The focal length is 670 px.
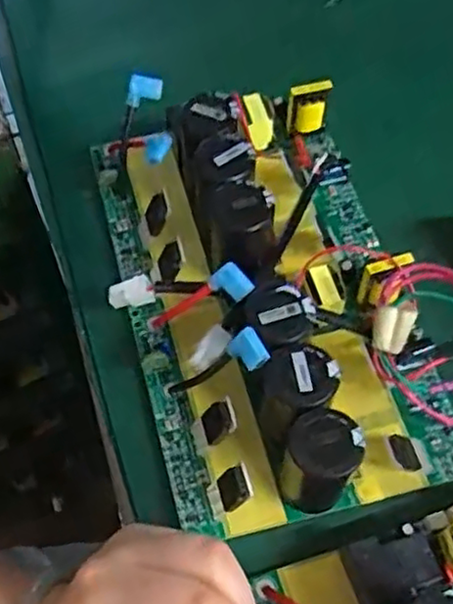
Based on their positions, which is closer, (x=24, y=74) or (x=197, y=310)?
(x=197, y=310)

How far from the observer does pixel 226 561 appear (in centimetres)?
24.4

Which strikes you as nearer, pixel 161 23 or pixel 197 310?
pixel 197 310

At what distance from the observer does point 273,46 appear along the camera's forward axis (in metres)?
0.499

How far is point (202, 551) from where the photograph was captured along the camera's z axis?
0.797 ft

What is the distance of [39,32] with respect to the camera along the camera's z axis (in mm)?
468

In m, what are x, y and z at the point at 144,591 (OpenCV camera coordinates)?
(-0.030, 0.106, 0.231)

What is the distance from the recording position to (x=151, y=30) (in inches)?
18.94

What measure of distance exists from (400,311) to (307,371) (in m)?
0.054

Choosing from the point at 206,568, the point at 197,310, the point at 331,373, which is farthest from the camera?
the point at 197,310

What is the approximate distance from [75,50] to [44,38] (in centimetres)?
2.3

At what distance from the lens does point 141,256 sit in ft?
1.189

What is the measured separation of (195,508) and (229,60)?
1.086 feet

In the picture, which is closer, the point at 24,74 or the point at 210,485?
the point at 210,485

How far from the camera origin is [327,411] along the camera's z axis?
0.262 meters

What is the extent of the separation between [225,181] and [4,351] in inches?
13.41

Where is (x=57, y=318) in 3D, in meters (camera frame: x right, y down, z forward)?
(-0.147, 0.016, 0.577)

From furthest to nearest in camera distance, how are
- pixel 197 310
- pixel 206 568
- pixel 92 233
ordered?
pixel 92 233
pixel 197 310
pixel 206 568

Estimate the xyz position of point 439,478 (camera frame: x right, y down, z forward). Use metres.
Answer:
(0.097, 0.081, 0.300)

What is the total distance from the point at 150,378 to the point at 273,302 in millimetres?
76

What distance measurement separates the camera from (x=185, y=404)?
31.7cm

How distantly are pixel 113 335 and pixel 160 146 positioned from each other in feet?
0.324

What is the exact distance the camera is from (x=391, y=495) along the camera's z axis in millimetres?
296
